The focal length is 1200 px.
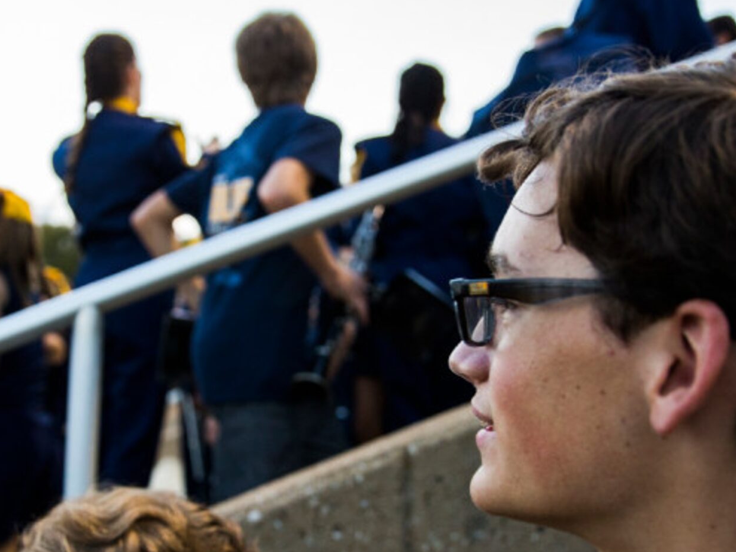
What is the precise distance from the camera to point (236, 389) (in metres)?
3.56

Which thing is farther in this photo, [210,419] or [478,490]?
[210,419]

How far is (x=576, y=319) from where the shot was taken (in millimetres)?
1179

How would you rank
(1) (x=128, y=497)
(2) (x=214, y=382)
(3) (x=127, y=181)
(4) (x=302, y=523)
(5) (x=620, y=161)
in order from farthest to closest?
(3) (x=127, y=181) > (2) (x=214, y=382) > (4) (x=302, y=523) > (1) (x=128, y=497) > (5) (x=620, y=161)

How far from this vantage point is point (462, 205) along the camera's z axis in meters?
4.10

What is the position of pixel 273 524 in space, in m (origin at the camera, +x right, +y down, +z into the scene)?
(-0.23, 0.61, 2.91)

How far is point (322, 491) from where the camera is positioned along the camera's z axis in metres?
2.92

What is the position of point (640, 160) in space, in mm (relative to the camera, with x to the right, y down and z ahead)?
(255, -107, 1133)

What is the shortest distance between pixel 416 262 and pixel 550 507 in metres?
2.83

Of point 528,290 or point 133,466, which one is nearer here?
point 528,290

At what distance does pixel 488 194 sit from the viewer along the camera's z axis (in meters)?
3.54

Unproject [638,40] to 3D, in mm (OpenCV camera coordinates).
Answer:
(819, -710, 3684)

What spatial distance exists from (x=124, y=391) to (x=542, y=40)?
5.82 ft

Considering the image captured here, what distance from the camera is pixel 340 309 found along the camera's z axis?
3911 mm

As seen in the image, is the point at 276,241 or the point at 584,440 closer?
the point at 584,440

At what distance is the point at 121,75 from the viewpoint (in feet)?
14.5

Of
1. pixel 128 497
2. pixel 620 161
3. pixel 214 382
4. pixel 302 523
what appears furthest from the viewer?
pixel 214 382

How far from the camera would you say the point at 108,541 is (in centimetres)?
220

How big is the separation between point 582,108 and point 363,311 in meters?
2.50

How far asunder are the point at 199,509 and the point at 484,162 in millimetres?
1132

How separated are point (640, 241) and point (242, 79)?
2947 mm

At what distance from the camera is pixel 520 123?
1.52m

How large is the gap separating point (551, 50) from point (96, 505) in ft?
6.51
